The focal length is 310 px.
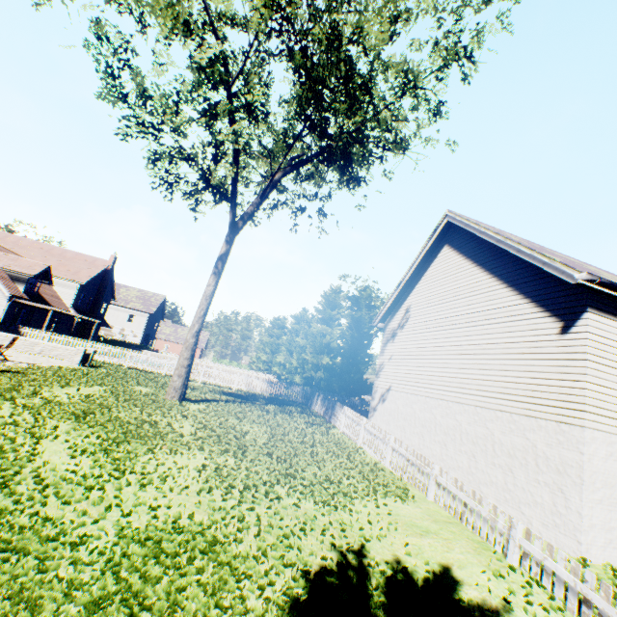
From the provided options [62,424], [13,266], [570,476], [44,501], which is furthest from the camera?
[13,266]

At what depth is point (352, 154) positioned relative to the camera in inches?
760

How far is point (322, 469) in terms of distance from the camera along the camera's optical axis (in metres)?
8.48

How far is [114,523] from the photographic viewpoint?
4246 millimetres

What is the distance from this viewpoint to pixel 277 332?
56625 mm

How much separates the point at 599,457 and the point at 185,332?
79368 mm

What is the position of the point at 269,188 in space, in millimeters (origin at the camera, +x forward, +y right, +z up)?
(16406, -2076, 6383)

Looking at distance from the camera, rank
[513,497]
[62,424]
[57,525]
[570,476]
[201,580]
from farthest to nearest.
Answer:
[513,497], [62,424], [570,476], [57,525], [201,580]

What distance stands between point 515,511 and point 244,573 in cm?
736

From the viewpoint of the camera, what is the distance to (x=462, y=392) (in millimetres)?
10469

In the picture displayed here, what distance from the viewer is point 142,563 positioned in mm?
3658

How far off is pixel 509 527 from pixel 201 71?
608 inches

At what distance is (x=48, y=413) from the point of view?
7879 mm

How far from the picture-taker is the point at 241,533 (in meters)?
4.71

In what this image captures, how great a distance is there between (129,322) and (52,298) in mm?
21266

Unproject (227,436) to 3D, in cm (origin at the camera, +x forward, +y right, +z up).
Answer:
(938, -248, -388)

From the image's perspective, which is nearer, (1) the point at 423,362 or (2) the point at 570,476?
(2) the point at 570,476

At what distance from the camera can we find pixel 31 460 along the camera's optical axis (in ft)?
17.6

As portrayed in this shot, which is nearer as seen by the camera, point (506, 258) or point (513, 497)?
point (513, 497)

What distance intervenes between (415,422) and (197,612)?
422 inches

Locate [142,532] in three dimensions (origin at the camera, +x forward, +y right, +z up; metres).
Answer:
(4.09, -2.20, -2.97)

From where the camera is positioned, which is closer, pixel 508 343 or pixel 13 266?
pixel 508 343

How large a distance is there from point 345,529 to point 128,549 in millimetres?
3474
